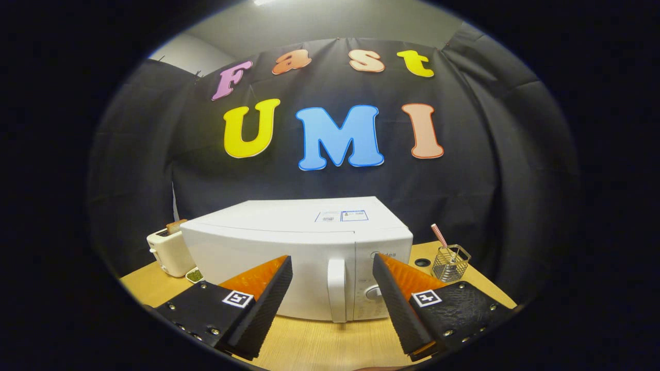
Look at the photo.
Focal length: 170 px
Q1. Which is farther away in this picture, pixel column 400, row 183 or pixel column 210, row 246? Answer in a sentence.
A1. Pixel column 400, row 183, it's more distant.

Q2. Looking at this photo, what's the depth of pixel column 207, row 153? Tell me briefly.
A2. About 668mm from the camera.

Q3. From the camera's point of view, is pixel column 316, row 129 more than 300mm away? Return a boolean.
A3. True

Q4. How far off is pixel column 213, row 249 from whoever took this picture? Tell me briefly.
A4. 204mm from the camera.

